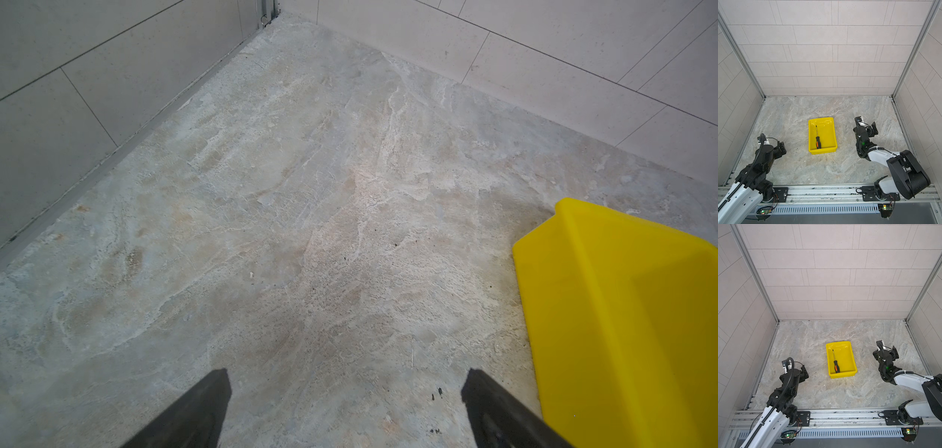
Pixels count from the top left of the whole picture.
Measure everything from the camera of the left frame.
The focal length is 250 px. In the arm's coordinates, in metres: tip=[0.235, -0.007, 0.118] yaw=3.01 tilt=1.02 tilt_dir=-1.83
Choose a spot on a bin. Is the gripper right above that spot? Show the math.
Bin: at (621, 303)
Spot straight below the gripper: (318, 386)
Gap right in the image ≈ 0.329 m
Gap up in the image ≈ 0.073 m
Image right, in the arm's axes = (cos(yaw), sin(yaw)) = (cos(3.01), sin(3.01)) = (-0.991, 0.131)
Image up, in the arm's axes = (-sin(yaw), cos(yaw)) = (-0.131, -0.991)
Move = gap right × image right + gap up × image up = 0.329 × (-0.991, 0.131) + 0.073 × (-0.131, -0.991) = (-0.336, -0.029) m
Goal = tip + move = (0.235, -0.007) + (-0.336, -0.029) = (-0.101, -0.036) m
Distance to move = √((-0.336)² + (-0.029)²) = 0.337 m
Lined up (within 0.02 m)? 0.337 ≥ 0.02, so no
